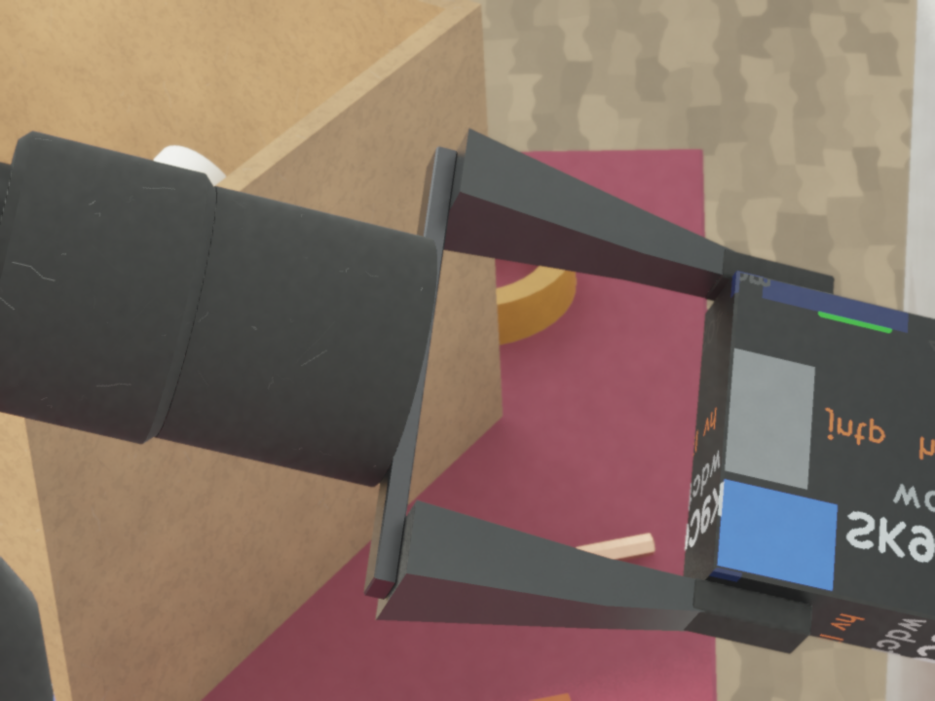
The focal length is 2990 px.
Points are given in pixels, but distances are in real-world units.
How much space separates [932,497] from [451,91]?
520 mm

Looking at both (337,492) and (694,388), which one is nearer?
(337,492)

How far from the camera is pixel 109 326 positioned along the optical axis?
73.5 cm

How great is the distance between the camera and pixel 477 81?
1.29 m

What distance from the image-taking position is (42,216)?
2.406 ft

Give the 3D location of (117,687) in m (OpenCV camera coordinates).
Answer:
(-0.140, 0.135, 1.196)

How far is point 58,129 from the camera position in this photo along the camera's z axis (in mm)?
1463

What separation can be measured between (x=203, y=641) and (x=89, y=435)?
0.15 m

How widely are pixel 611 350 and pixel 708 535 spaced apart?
0.66 meters

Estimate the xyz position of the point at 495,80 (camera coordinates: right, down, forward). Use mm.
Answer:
(29, -282, 3128)

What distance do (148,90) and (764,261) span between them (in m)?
0.64

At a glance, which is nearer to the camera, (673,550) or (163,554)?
(163,554)

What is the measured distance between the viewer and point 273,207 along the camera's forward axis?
76.3 cm

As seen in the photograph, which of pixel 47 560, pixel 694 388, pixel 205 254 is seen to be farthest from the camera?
pixel 694 388

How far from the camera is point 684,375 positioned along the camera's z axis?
1420mm

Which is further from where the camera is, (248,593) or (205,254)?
(248,593)

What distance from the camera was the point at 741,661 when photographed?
2.38 m

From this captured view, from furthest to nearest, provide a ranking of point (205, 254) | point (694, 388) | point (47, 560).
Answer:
point (694, 388) → point (47, 560) → point (205, 254)

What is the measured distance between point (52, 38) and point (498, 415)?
0.919ft

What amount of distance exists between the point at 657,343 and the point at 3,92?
1.130 ft

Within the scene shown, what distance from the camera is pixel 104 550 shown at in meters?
1.16

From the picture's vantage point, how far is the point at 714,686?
1245mm

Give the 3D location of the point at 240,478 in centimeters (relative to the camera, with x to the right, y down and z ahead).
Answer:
(-9.3, 5.2, 122.6)
